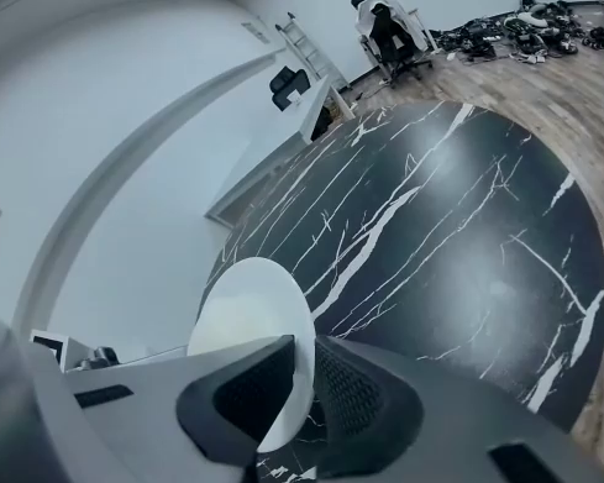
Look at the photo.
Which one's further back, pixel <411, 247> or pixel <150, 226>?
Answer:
pixel <150, 226>
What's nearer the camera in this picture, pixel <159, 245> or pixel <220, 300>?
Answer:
pixel <220, 300>
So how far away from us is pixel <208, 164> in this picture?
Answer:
1.368 meters
